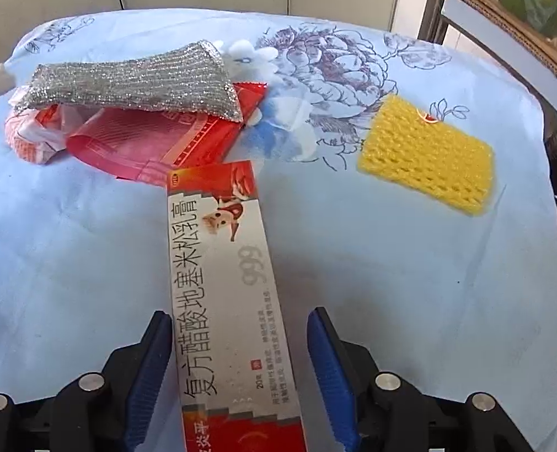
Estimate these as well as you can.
Q1. Is the surface at x=343, y=0 farther from the camera than the red-and-white medicine box @ x=231, y=323? Reply YES or NO.
A1. YES

Q2. Of the surface at x=199, y=29 and the surface at x=525, y=299, which sits deeper in the scene?
A2. the surface at x=199, y=29

Q3. How far from the surface at x=217, y=214 is the surface at x=343, y=0? (Unit: millimeters) Roughly is fine.
A3. around 908 mm

Q4. Which is closer: the surface at x=38, y=219, the surface at x=7, y=370?
A4. the surface at x=7, y=370

Q5. Tell me how far it is between the surface at x=38, y=219 and the red-and-white medicine box @ x=231, y=323. (Unit: millimeters) Roughly is fine.
A5. around 135 mm

Q6. What's the depth of the surface at x=429, y=175 in this frame? (Unit: millimeters) Roughly is fine.
A6. around 175 mm

Q7. How far back from the lens is the surface at x=217, y=214? (Unit: millimeters) Roughly is fine.
A7. around 138 mm

Q8. Between the surface at x=429, y=175 and the surface at x=7, y=370, how far is it? (Unit: millimeters) Roughly is fine.
A8. around 243 mm

